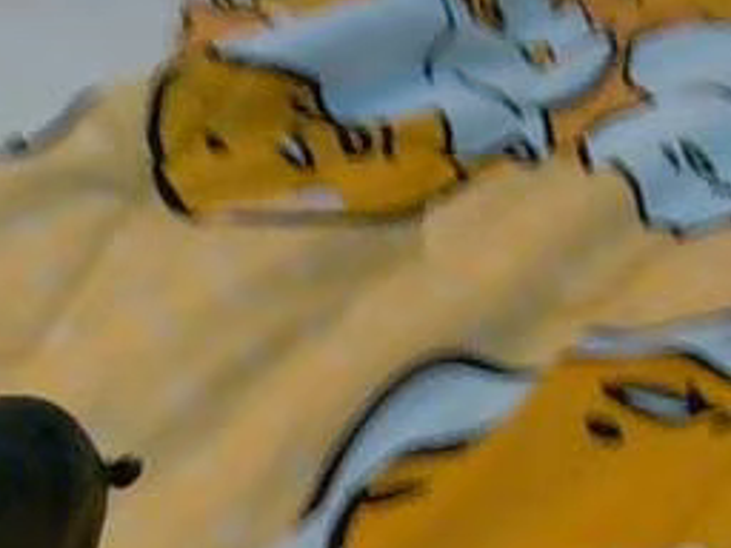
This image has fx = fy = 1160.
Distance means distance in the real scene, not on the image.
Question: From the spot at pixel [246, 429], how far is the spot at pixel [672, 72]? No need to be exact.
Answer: 0.38 metres

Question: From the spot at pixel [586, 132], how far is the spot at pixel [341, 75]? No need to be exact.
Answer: 0.12 metres

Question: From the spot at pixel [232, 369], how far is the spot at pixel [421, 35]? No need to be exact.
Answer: 0.25 metres

